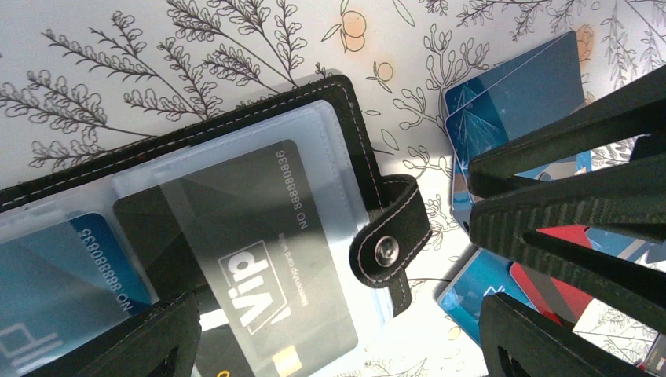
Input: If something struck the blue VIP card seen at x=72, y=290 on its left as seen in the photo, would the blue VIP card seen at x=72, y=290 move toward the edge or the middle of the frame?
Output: the middle
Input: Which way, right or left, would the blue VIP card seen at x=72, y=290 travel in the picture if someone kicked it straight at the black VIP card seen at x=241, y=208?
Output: right
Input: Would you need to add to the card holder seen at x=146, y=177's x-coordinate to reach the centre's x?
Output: yes
